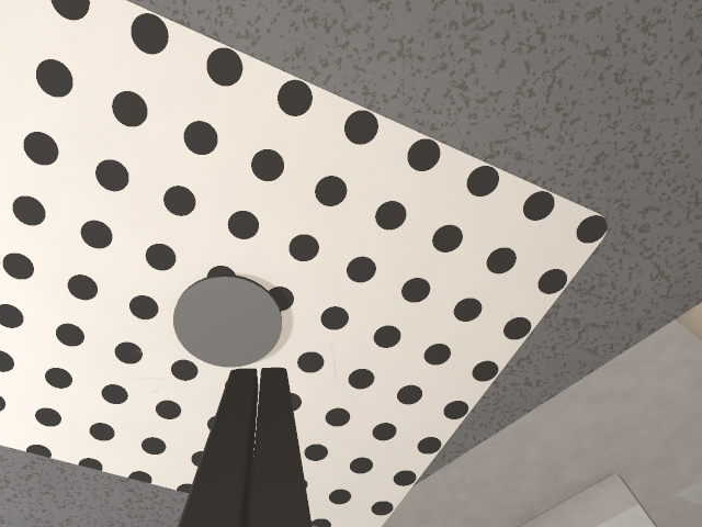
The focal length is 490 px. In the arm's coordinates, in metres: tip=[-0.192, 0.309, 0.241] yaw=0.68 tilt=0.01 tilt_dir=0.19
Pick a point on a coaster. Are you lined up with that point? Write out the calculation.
Coaster: at (227, 321)
Where the gripper would land: (275, 147)
Gap right in the image ≈ -0.045 m
Gap up in the image ≈ -0.136 m
Image right, in the arm's axes = (cos(yaw), sin(yaw)) = (cos(0.68), sin(0.68)) = (0.778, 0.629)
Image up, in the arm's axes = (-sin(yaw), cos(yaw)) = (-0.629, 0.778)
Move = gap right · image right + gap up · image up = -0.045 · (0.778, 0.629) + (-0.136) · (-0.629, 0.778) = (0.051, -0.134) m
Goal = tip + move = (-0.192, 0.309) + (0.051, -0.134) = (-0.141, 0.175) m
Length of the move = √(0.051² + (-0.134)²) = 0.143 m
Lined up (within 0.02 m)? 0.143 ≥ 0.02, so no
